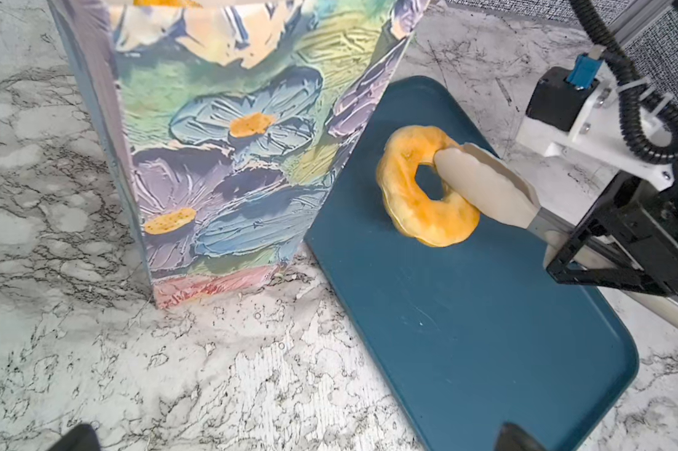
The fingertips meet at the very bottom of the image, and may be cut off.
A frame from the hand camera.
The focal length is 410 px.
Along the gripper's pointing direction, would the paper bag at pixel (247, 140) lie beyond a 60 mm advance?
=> yes
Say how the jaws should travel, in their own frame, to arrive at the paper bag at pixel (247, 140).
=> 1.7 cm to the left, then 3.5 cm up, then 10.4 cm forward
